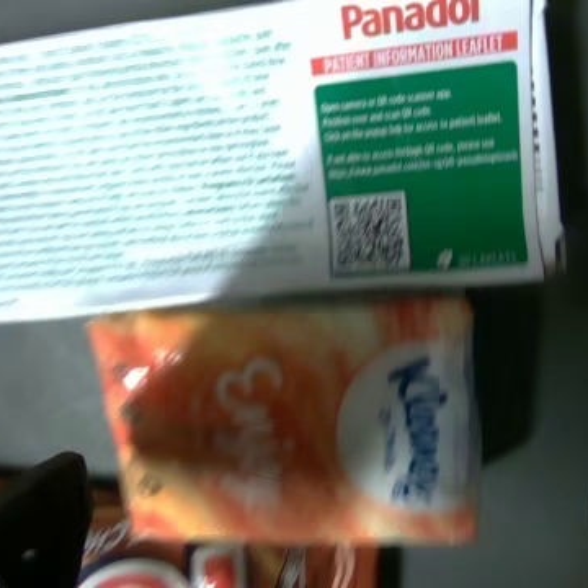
Check whether the orange Kleenex tissue pack seen at (301,415) sits less than 3 centimetres away from the jaw tips. yes
